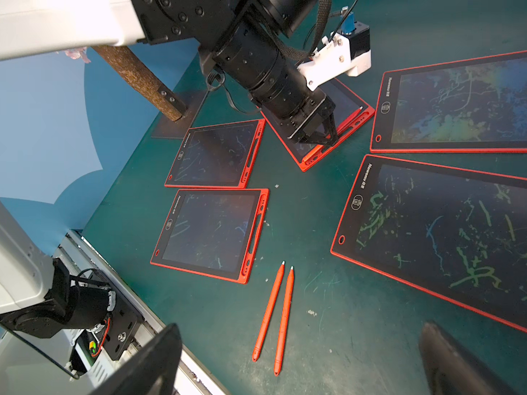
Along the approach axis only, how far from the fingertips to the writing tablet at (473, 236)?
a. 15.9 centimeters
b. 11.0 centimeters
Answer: a. 15.9 centimeters
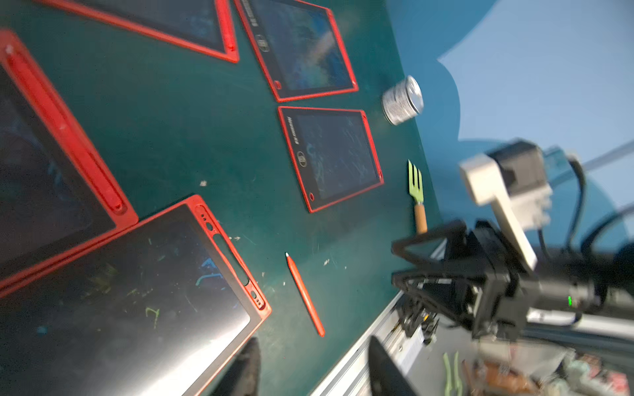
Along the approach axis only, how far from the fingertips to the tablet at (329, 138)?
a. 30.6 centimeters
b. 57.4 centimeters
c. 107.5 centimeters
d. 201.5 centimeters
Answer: a. 30.6 centimeters
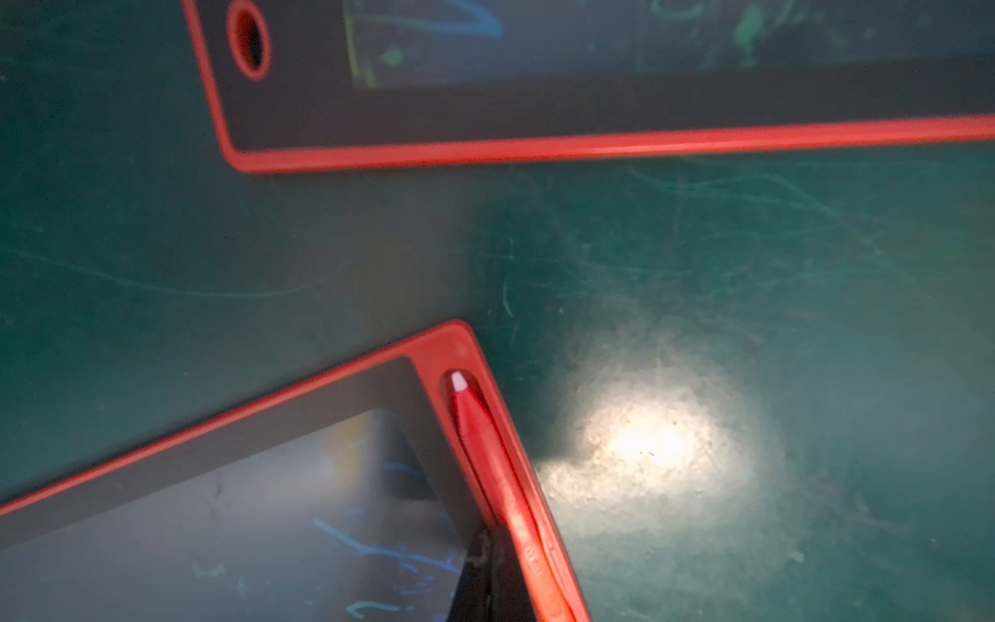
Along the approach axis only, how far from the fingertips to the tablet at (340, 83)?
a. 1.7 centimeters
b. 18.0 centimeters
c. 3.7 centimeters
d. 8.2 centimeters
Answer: a. 1.7 centimeters
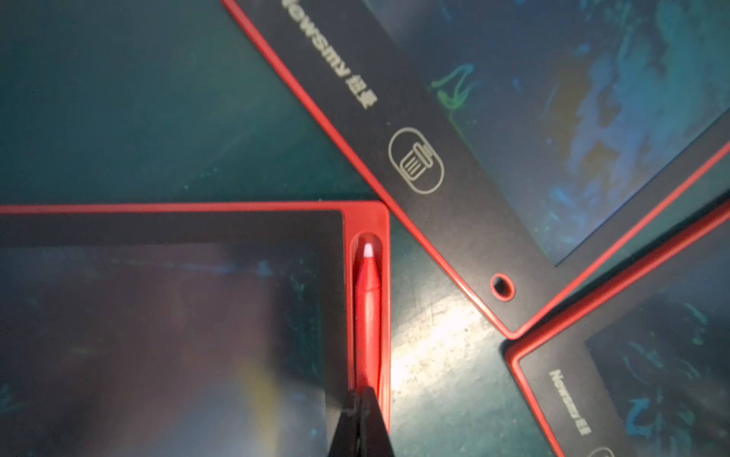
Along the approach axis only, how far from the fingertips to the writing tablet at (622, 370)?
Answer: 0.9 centimeters
